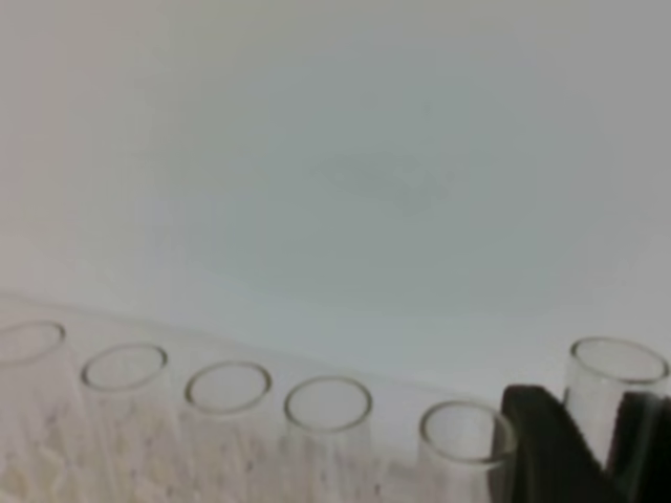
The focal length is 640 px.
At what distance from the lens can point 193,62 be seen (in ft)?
1.172

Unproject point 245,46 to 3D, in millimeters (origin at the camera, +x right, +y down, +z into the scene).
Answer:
(-42, -120, 343)

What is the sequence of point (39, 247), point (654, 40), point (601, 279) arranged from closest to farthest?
point (654, 40) → point (601, 279) → point (39, 247)

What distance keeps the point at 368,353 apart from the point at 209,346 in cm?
10.5

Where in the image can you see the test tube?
(613,402)

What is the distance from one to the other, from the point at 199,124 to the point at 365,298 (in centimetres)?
14.0

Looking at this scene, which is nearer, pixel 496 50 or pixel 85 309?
pixel 496 50

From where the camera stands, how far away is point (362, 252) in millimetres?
367

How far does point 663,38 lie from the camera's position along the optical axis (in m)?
0.278

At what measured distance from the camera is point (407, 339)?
380 millimetres

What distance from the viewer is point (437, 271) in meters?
0.357

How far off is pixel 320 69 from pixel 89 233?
19.9cm

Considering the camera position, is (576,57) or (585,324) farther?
(585,324)

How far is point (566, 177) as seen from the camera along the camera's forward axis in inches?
12.43

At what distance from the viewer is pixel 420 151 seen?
33.4 cm

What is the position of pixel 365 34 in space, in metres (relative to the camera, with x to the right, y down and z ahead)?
(0.021, -0.118, 0.320)

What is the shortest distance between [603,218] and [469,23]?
0.116m

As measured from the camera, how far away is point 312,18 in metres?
0.325
